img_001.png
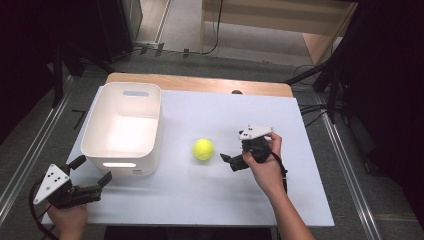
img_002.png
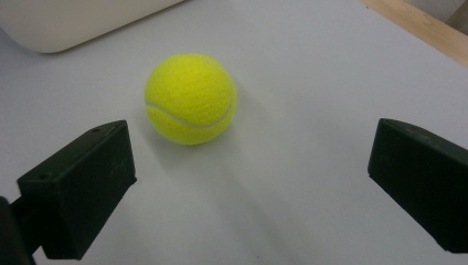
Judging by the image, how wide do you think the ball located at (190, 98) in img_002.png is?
approx. 6.4 cm

